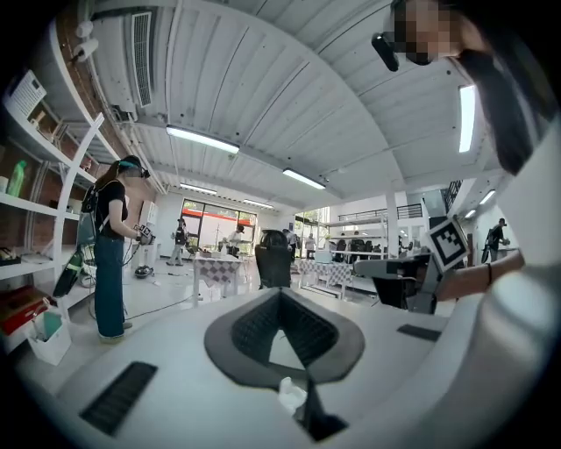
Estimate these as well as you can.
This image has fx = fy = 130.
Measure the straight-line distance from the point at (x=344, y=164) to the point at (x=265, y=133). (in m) Approximately 1.764 m
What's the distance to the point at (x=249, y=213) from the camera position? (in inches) Approximately 206.6 in
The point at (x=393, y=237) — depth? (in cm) Approximately 259.1 cm
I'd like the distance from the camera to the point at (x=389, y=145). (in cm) Approximately 173.0 cm
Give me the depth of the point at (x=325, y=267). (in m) Approximately 2.172 m
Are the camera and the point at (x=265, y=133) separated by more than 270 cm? Nope
